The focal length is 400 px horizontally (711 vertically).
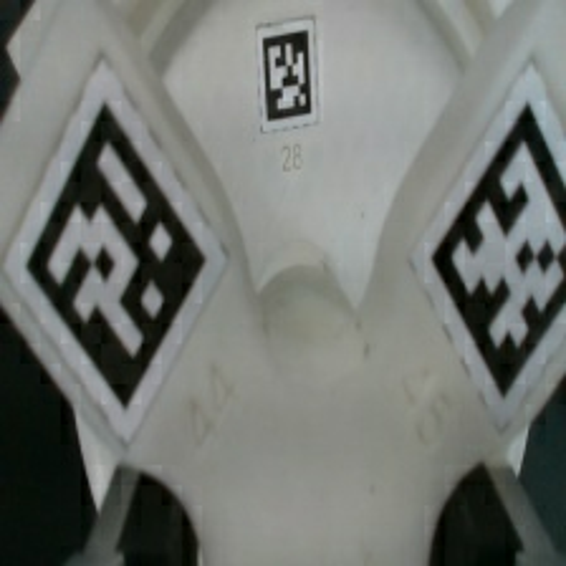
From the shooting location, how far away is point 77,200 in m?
0.061

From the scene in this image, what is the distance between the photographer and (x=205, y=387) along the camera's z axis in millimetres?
67

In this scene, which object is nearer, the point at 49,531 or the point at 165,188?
the point at 165,188

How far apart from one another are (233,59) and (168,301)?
12.8 cm

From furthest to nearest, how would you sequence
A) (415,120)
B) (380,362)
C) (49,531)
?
(49,531)
(415,120)
(380,362)

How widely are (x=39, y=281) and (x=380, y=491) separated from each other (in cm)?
6.0

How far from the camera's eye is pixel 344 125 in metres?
0.176

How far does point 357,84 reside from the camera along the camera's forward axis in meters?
0.178

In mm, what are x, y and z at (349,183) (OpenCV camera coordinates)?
(23, -20, 148)

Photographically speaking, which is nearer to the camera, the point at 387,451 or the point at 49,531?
the point at 387,451

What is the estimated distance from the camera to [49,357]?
64 mm

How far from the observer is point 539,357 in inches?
2.71

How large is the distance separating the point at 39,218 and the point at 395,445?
0.060 metres

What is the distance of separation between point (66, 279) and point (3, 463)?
180 mm

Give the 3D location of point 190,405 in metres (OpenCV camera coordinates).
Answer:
(-0.016, 0.012, 0.067)

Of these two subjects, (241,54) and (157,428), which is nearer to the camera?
(157,428)

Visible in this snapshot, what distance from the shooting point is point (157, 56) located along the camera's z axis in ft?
0.576

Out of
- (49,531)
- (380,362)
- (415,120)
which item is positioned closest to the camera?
(380,362)

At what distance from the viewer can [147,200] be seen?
61 mm

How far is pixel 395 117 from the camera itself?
17.8cm

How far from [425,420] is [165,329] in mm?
41

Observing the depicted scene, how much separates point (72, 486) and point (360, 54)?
18.0 cm

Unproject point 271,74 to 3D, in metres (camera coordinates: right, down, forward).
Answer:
(-0.007, -0.051, 0.179)
